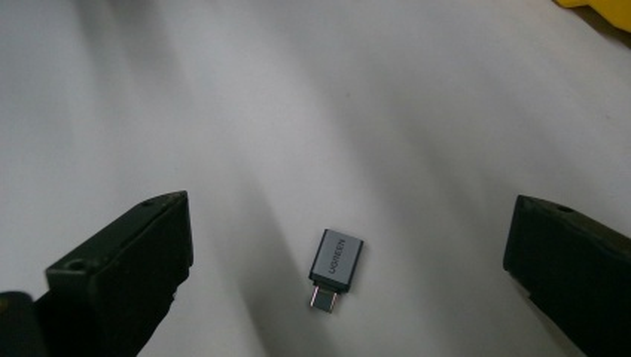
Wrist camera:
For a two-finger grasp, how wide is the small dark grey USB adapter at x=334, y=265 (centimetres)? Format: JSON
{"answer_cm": 1.4}

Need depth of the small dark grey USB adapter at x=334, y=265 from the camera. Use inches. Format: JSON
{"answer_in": 4.3}

